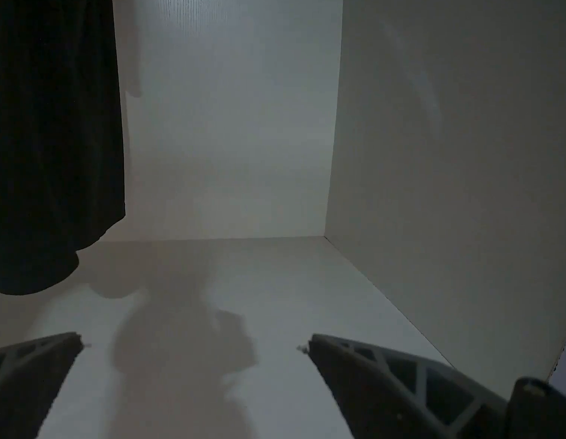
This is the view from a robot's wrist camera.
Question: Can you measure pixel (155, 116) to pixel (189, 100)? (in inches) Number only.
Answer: 2.7

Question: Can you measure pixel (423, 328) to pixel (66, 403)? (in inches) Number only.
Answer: 17.2

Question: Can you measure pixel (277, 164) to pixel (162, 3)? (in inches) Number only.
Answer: 13.8

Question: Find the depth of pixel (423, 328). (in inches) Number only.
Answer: 19.3

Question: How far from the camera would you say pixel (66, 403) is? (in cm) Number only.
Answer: 30.5

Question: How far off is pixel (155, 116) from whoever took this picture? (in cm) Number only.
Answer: 63.1

